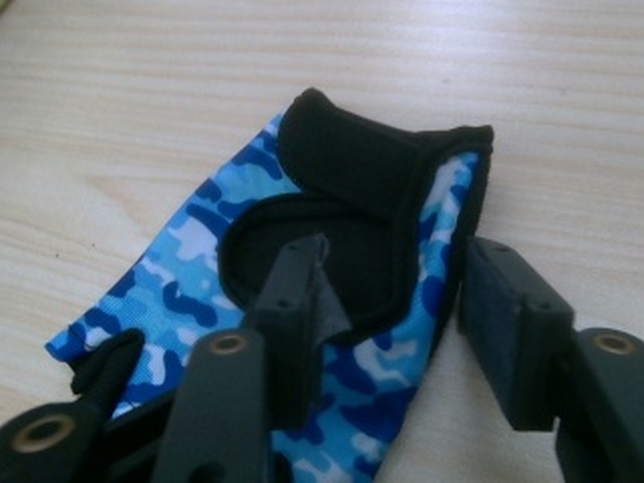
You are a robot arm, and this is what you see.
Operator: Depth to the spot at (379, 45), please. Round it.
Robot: About 16 centimetres
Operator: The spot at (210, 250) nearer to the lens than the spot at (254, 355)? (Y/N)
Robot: N
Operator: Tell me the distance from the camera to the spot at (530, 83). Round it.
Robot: About 14 centimetres
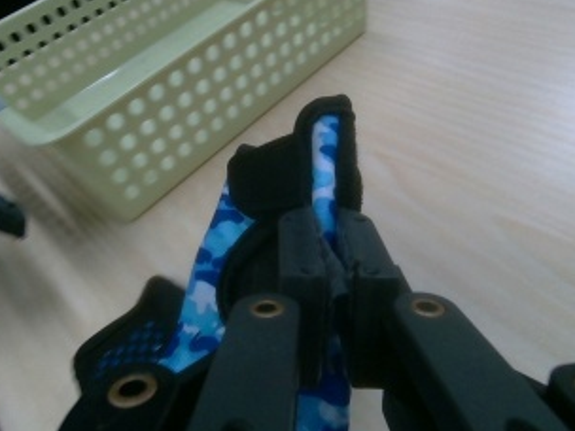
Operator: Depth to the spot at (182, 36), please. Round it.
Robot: About 42 centimetres
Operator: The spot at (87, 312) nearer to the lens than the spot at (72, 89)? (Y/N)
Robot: Y
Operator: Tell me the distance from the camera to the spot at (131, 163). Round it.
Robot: About 25 centimetres
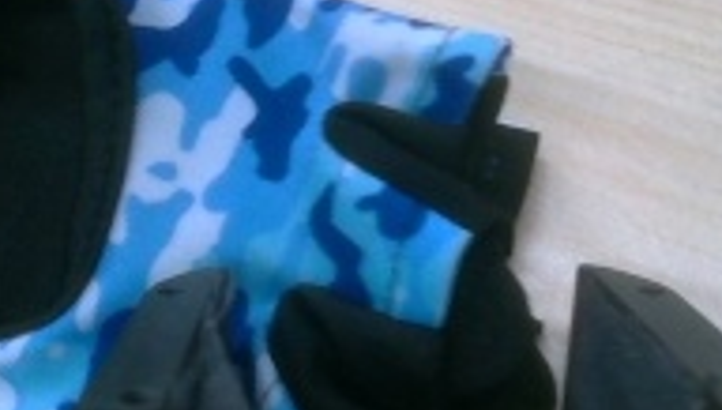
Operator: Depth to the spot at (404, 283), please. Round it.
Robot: About 11 centimetres
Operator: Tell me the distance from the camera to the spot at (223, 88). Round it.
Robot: About 13 centimetres
